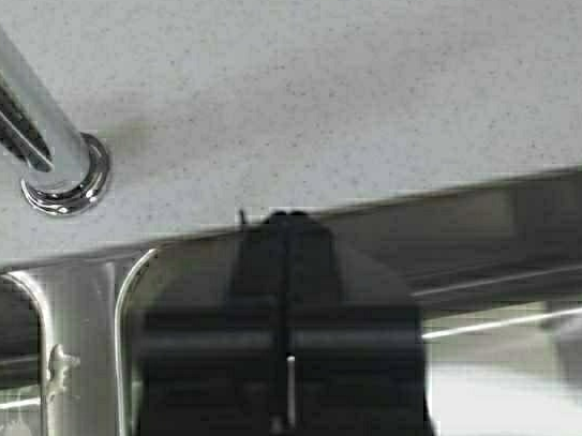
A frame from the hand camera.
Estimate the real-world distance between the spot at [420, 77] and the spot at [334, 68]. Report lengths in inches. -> 2.0 in
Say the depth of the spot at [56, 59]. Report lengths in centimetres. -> 42.8 cm
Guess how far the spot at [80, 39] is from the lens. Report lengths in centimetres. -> 43.3 cm
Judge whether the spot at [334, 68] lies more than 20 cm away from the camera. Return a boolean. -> true
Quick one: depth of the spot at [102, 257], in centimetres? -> 38.0 cm
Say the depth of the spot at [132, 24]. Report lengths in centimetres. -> 43.5 cm
